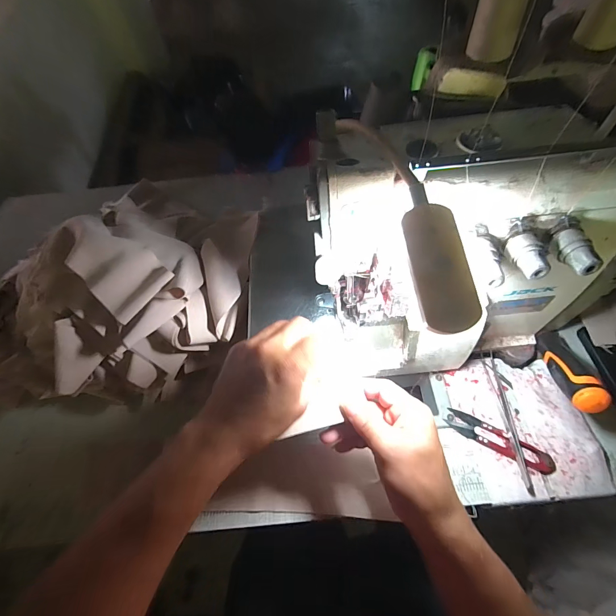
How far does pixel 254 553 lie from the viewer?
45.4 centimetres

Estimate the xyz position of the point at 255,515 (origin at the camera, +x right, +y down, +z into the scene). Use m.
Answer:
(-0.053, 0.207, 0.335)

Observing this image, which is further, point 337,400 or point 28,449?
point 28,449

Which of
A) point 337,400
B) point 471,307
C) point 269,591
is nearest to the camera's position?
point 471,307

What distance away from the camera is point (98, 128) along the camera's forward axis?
5.117 feet

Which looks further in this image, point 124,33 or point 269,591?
point 124,33

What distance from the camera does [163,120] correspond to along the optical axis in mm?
1488

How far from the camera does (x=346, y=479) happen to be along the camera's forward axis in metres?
0.340

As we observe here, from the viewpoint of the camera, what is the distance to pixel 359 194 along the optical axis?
0.226 metres

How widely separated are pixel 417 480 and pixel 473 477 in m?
0.153

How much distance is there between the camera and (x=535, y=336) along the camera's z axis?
0.387 metres

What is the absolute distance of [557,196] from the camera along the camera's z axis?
0.231m

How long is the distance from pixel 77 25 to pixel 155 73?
0.448 metres

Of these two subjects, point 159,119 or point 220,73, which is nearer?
point 159,119

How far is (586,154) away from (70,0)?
7.356 ft

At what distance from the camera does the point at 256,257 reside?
36.6 centimetres

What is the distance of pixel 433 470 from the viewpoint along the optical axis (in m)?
0.232

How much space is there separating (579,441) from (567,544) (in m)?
0.200

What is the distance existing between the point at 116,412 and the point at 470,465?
1.304 ft

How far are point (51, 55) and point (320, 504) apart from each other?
87.55 inches

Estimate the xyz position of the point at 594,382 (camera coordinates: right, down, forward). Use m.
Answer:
(0.264, 0.069, 0.308)

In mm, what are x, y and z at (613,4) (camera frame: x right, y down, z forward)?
(344, -342, 377)

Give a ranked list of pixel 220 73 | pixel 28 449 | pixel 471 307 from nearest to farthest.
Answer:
pixel 471 307
pixel 28 449
pixel 220 73
